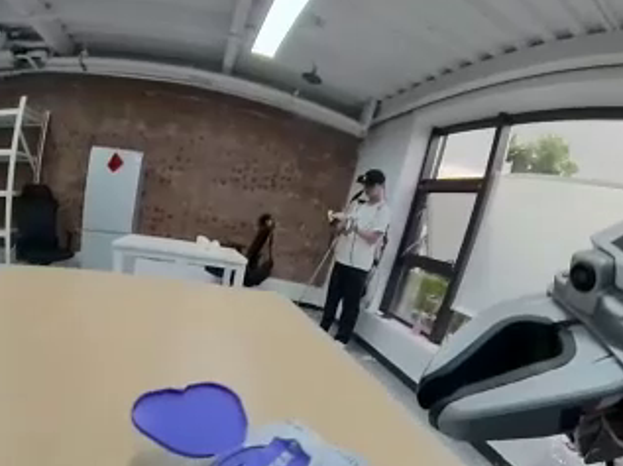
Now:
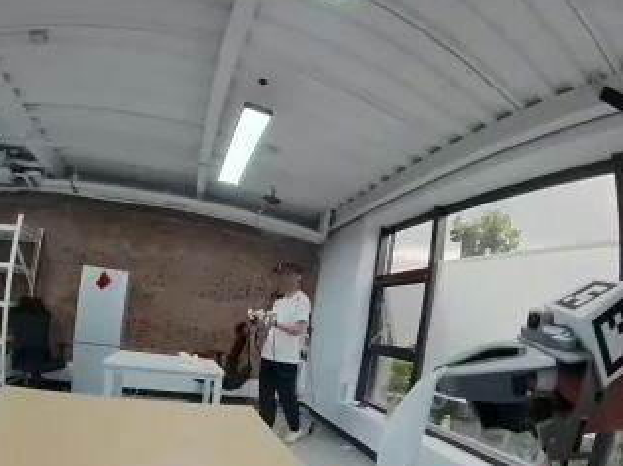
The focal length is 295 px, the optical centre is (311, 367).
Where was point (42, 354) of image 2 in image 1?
[49, 244]
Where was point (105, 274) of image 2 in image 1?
[116, 155]
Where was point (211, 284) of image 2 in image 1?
[233, 171]
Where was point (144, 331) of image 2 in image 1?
[159, 219]
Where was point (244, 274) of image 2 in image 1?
[271, 161]
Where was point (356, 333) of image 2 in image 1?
[390, 239]
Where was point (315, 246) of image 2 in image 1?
[354, 139]
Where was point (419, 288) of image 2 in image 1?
[469, 198]
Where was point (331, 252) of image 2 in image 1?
[371, 148]
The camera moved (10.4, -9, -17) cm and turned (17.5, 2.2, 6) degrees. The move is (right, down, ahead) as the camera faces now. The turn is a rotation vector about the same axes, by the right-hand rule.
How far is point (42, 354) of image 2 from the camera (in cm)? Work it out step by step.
In image 1: (49, 244)
Lens distortion: too large to triangulate
Depth ≈ 283.6 cm
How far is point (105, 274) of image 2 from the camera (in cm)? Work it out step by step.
In image 1: (116, 155)
Lens distortion: too large to triangulate
Depth ≈ 293.4 cm
